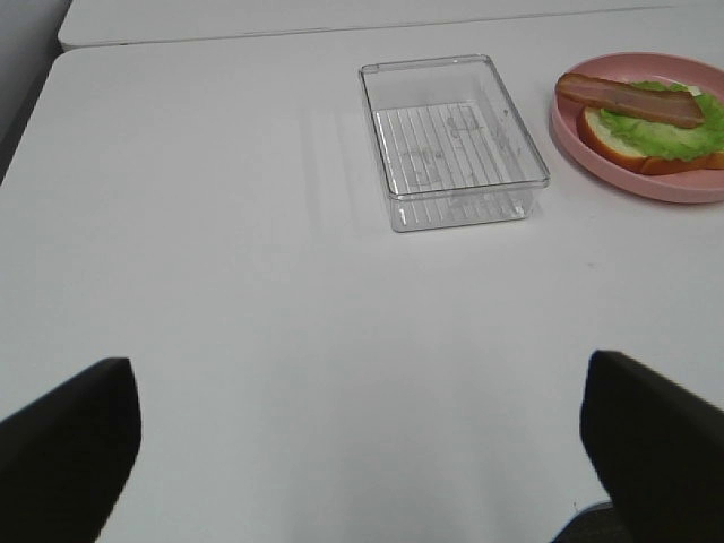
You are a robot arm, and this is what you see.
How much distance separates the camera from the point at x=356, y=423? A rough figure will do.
367 millimetres
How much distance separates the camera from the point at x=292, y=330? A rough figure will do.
413 millimetres
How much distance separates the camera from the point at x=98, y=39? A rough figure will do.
678 millimetres
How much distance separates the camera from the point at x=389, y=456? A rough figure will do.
353 millimetres
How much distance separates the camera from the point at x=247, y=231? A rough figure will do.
477 millimetres
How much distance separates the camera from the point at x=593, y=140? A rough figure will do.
523 millimetres
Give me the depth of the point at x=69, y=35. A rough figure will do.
682 millimetres
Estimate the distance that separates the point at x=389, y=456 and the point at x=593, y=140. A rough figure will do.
349 millimetres
